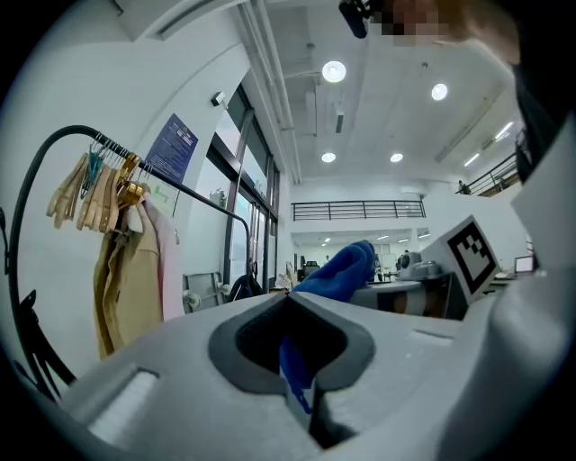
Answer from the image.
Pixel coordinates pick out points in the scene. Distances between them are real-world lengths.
1. Please give distance of the point at (226,148) from the point at (247,176). Round it.
Approx. 2 feet.
2. Which is closer to where the photo was taken from, the point at (324,227) or the point at (247,176)?
The point at (247,176).
3. How far does the point at (382,177) lie from the point of view of this shot? Round it.
Approx. 17 feet.
4. What is the depth separation between the point at (226,148) and the point at (287,139), the farther of the two? Round it.
Approx. 6 feet.
